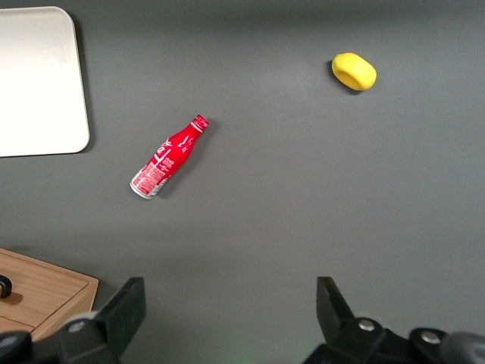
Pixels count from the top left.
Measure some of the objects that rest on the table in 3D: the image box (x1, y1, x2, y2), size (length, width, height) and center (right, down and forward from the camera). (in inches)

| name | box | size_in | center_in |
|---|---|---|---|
| yellow object | [332, 52, 377, 91] | [3.2, 1.9, 2.0] | [7.9, -7.9, 20.9] |
| red bottle | [130, 115, 208, 199] | [7.3, 2.0, 2.0] | [-5.2, -1.9, 22.0] |

